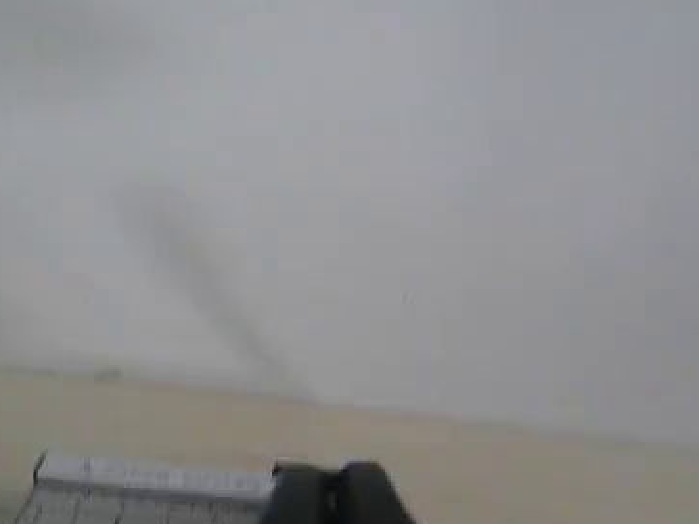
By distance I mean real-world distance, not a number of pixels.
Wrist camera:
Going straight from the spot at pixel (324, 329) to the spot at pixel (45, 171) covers 0.209 m.
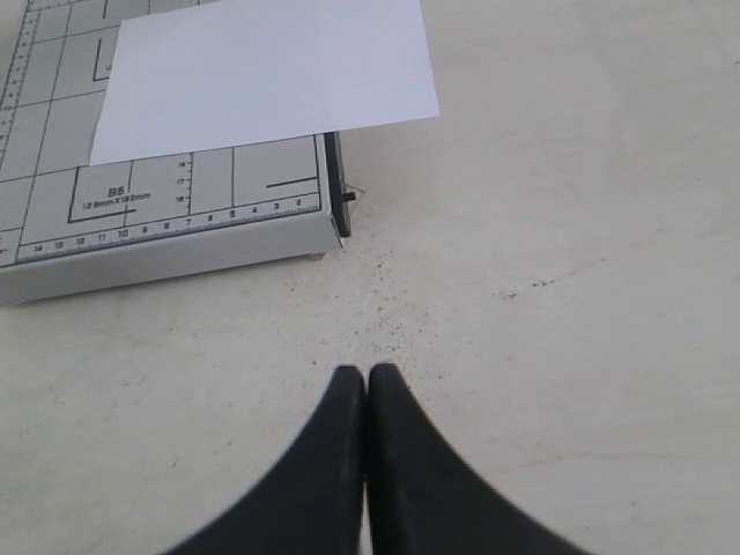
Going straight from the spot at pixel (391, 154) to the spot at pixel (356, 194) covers 0.029 m.
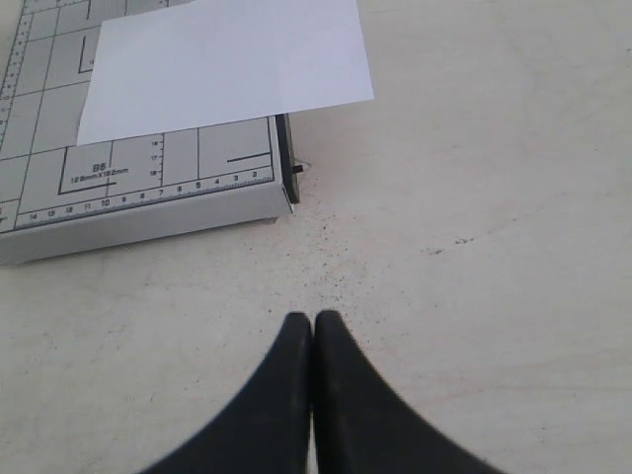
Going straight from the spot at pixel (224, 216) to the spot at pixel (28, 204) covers 0.103 m.
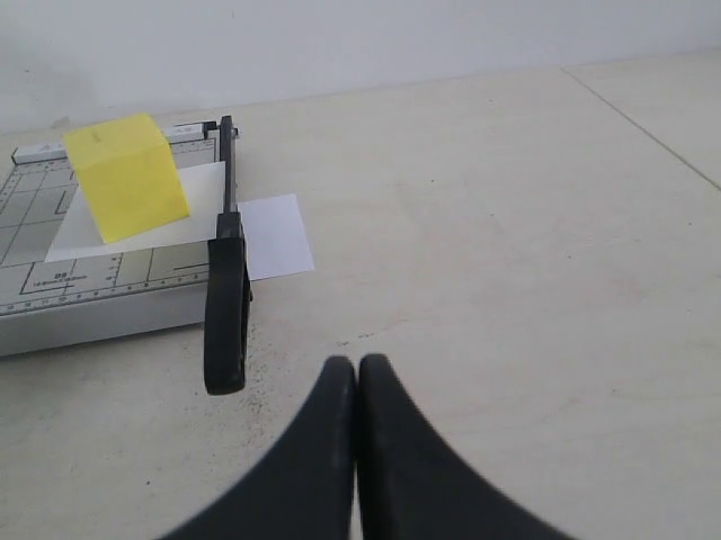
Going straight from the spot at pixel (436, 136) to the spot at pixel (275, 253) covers 0.222 m.
